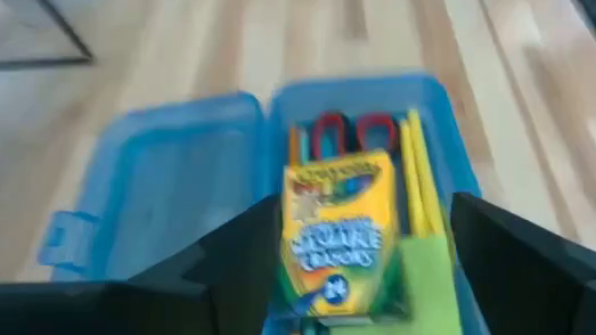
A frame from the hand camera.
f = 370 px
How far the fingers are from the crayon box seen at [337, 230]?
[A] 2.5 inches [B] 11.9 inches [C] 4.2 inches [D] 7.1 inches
[C] 4.2 inches
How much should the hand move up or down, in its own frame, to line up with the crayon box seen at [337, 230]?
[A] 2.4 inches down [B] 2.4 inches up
[A] 2.4 inches down
